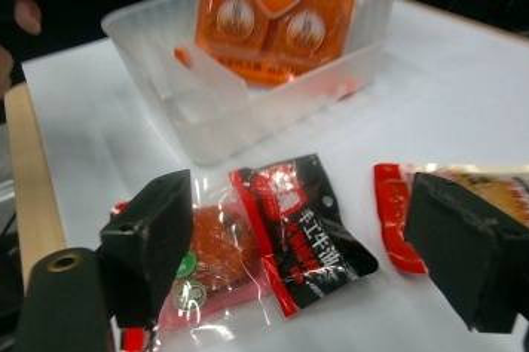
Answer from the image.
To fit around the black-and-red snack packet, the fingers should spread 0.058 meters.
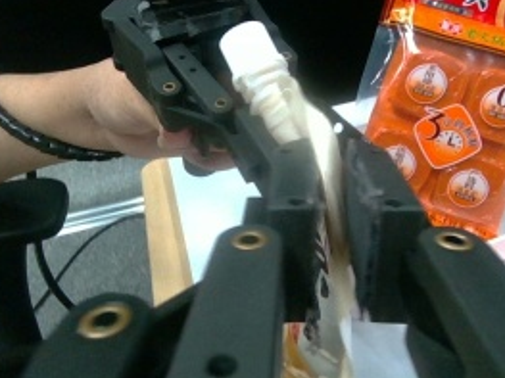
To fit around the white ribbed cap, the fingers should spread 0.016 meters.
